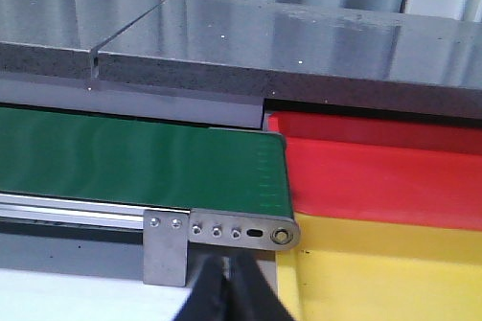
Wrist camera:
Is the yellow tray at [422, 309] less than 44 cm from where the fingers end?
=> Yep
